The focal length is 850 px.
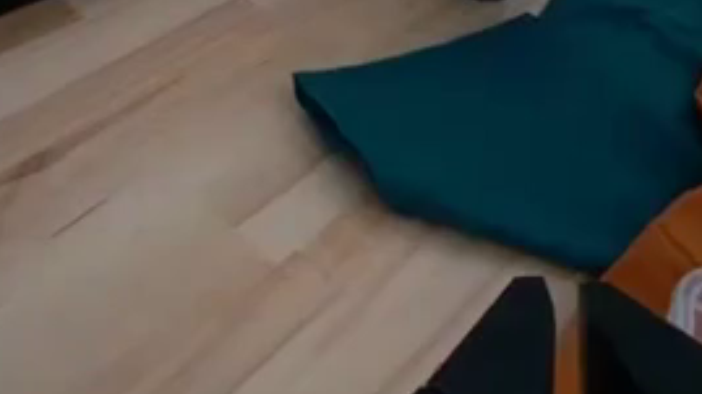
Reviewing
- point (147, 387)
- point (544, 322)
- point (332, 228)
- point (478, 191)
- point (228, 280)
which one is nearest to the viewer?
point (544, 322)

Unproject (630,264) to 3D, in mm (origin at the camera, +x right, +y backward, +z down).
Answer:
(136, -398, 33)

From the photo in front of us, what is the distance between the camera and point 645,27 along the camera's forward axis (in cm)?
53.7

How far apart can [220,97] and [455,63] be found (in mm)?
130

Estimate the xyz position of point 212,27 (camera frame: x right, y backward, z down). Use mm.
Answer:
(-63, -413, -80)

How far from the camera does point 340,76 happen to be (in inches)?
16.10

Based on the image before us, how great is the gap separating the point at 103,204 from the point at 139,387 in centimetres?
7.5

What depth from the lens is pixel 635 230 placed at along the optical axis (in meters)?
0.421

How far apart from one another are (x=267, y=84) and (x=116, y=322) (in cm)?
13.8

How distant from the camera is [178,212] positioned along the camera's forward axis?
1.144ft

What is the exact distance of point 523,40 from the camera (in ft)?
1.586

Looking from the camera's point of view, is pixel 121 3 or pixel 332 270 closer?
pixel 332 270

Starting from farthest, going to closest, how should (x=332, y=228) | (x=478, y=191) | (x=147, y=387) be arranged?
(x=478, y=191) > (x=332, y=228) > (x=147, y=387)

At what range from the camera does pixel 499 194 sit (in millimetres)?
397

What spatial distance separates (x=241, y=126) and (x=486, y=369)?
316 mm

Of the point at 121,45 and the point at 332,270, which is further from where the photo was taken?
the point at 121,45

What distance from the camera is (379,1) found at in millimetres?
469

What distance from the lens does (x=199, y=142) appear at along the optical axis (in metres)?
0.372

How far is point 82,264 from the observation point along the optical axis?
1.061ft

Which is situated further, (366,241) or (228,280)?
(366,241)

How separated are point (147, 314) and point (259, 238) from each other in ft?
0.182

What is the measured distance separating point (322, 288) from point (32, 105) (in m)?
0.134

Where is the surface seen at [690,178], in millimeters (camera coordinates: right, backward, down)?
(195, -463, -10)
